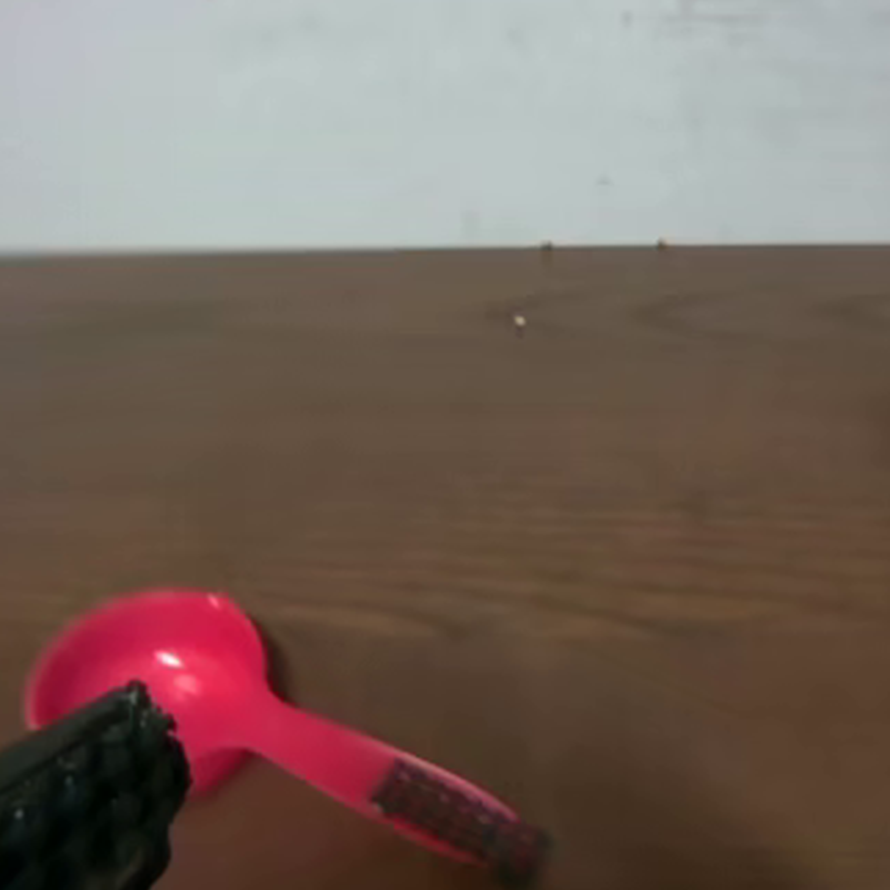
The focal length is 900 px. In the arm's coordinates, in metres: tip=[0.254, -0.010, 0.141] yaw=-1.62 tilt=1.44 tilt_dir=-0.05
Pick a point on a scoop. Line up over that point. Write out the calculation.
Scoop: at (174, 640)
Going straight down, the gripper lands: below the picture
Gap right in the picture: about -0.130 m
Gap up in the picture: about 0.141 m
Picture right, in the arm's axes = (cos(yaw), sin(yaw)) = (cos(-1.62), sin(-1.62)) = (-0.049, -0.999)
Picture up, in the arm's axes = (-sin(yaw), cos(yaw)) = (0.999, -0.049)
Move = gap right * picture right + gap up * picture up = -0.130 * (-0.049, -0.999) + 0.141 * (0.999, -0.049) = (0.147, 0.123) m
Goal = tip + move = (0.254, -0.010) + (0.147, 0.123) = (0.401, 0.113) m
Distance to move = sqrt(0.147^2 + 0.123^2) = 0.192 m
Already lined up (within 0.02 m)? 0.192 >= 0.02, so no
